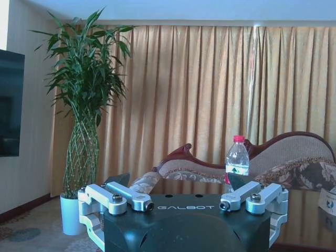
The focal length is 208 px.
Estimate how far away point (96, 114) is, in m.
2.015
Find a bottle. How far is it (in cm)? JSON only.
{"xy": [237, 160], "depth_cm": 60.3}
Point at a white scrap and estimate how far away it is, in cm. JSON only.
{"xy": [327, 199], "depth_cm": 60.6}
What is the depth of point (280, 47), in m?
2.491
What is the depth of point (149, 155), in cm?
263.3
